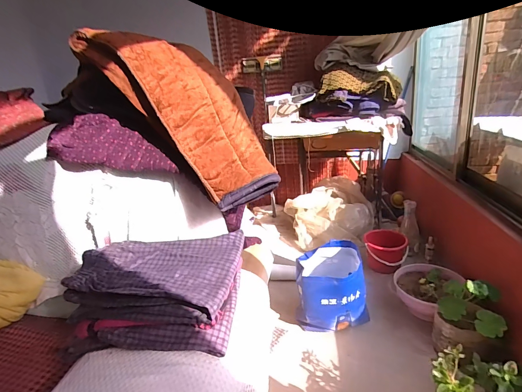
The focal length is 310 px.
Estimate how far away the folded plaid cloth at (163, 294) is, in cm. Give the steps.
Endpoints: (63, 294), (237, 294)
Real size ≈ 34.7 cm
Apparent size = 237 − 63 = 174 px
Distance from the camera = focal length × real size ÷ apparent size = 310 × 34.7 ÷ 174 = 61.8 cm
